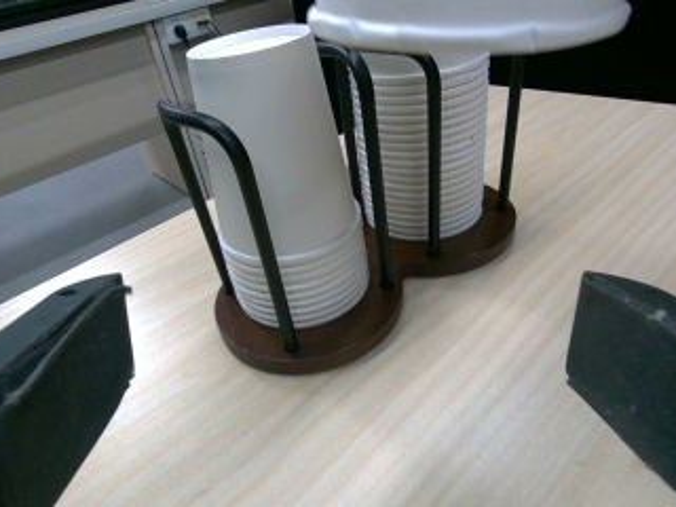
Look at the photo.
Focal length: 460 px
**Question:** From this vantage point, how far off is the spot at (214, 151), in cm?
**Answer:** 19.2 centimeters.

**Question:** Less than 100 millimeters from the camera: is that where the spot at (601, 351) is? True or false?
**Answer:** true

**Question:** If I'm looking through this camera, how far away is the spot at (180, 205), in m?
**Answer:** It's about 1.808 meters away.

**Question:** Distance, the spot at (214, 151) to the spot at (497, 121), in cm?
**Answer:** Close to 33.6 centimeters.

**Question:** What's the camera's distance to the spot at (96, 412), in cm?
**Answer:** Depth: 7.4 centimeters.

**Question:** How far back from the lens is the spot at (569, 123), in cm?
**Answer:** The spot at (569, 123) sits about 42.6 centimeters away.

